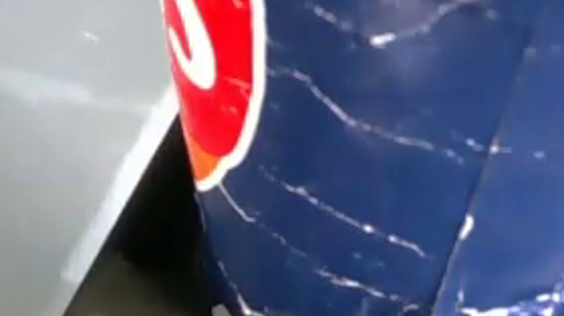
(1) What distance is the spot at pixel (57, 268) from the camera at?
Solution: It's about 24 cm away.
(2) What's the as-the-crow-flies distance from the spot at pixel (135, 37) to the spot at pixel (31, 210)?
Solution: I'd say 10 cm.
(3) In terms of depth, which comes first from the camera: the spot at pixel (135, 37) or the spot at pixel (31, 210)?
Solution: The spot at pixel (31, 210), it seems.
(4) Is the spot at pixel (91, 75) more than 60 cm from where the picture was taken?
Solution: no
(5) Is distance camera to the spot at pixel (67, 264) smaller than 48 cm?
Solution: yes
